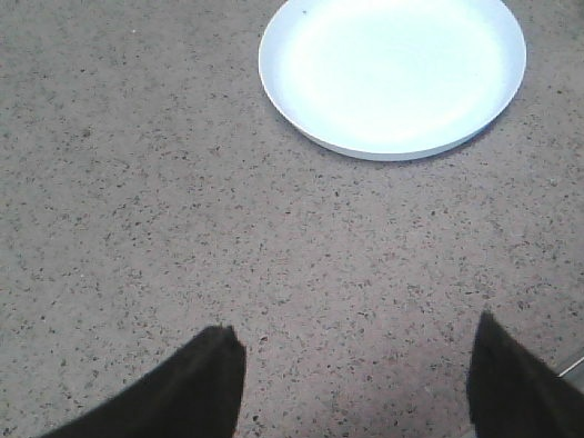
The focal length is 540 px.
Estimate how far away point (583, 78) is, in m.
0.382
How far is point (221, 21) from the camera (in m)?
0.429
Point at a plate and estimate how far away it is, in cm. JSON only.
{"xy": [383, 80], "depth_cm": 38.4}
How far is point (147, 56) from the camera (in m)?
0.414
